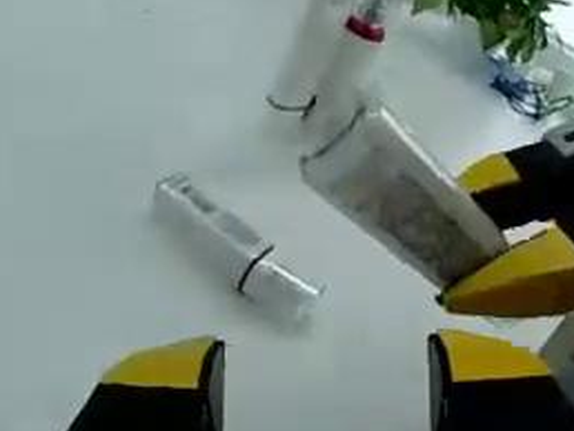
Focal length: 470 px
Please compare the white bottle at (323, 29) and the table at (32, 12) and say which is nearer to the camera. the white bottle
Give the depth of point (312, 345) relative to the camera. 10.7 in
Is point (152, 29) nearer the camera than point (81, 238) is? no
